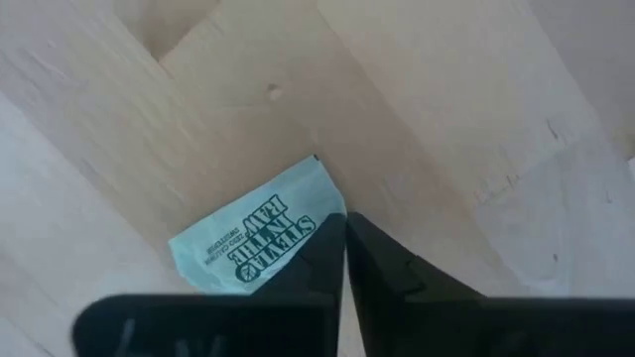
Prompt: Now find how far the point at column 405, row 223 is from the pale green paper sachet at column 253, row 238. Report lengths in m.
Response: It comes to 0.050 meters.

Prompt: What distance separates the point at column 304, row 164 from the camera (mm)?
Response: Somewhere near 101 millimeters.

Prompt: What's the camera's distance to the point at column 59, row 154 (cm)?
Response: Estimated at 10.2 centimeters.

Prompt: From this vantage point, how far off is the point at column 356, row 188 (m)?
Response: About 0.103 meters.

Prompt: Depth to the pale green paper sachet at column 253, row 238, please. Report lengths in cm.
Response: Close to 10.8 centimeters.

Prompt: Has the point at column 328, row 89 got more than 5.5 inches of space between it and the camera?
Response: no

